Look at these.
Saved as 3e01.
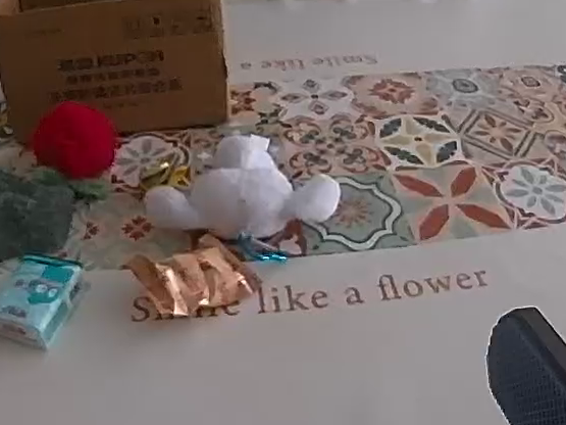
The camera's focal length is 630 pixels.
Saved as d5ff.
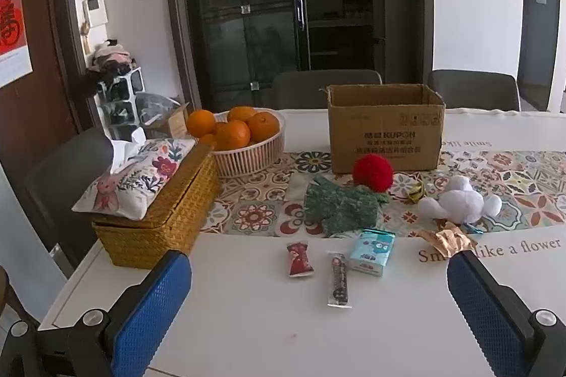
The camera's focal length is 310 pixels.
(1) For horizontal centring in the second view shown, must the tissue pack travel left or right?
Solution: left
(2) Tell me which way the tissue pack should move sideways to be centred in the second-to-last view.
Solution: right
